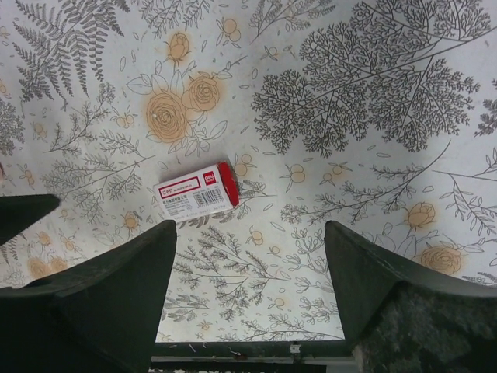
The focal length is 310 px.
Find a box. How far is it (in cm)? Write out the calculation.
Pixel: (204, 192)
Endpoints: (190, 173), (204, 214)
Size in the image = √((204 − 190)² + (214 − 173)²) = 43 px
Real size ≈ 3.7 cm
Distance from the camera = focal length × real size ÷ size in the image = 310 × 3.7 ÷ 43 = 26.7 cm
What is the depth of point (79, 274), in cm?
8.1
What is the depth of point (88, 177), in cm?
30.7
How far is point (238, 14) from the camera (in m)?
0.21
